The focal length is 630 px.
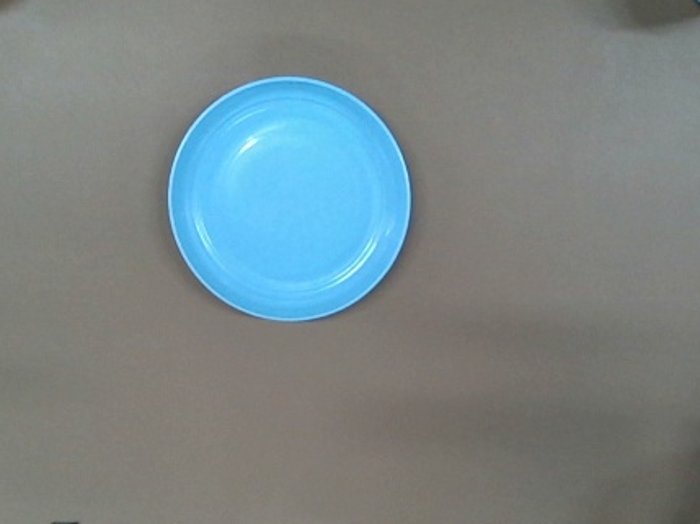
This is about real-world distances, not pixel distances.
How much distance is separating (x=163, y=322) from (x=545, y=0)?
41.8 cm

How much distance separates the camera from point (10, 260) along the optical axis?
53.6 cm

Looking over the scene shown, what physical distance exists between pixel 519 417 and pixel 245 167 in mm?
338

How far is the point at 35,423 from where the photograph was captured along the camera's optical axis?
560 mm

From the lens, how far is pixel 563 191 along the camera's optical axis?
22.00 inches

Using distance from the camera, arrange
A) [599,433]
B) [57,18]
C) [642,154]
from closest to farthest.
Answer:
[57,18] < [642,154] < [599,433]

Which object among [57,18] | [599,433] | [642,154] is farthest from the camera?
[599,433]

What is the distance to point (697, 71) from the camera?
551 mm

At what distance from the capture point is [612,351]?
585 mm

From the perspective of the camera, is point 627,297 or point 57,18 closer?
point 57,18

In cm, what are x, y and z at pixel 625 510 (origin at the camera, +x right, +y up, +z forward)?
(27.0, -24.4, 61.3)

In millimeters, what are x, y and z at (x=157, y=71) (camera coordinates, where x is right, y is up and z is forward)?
(-158, 156, 520)

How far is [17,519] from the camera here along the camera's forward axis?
574 mm

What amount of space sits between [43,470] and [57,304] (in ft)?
0.54

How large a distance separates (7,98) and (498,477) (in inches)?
21.73

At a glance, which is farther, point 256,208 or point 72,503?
point 72,503

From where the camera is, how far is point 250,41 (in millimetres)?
522

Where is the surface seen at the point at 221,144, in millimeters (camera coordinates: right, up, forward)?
(-107, 96, 524)

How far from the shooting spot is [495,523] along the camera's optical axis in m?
0.61

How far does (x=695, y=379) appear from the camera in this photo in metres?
0.59

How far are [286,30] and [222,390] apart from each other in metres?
0.32

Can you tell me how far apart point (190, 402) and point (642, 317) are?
1.374ft

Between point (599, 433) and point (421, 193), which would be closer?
point (421, 193)
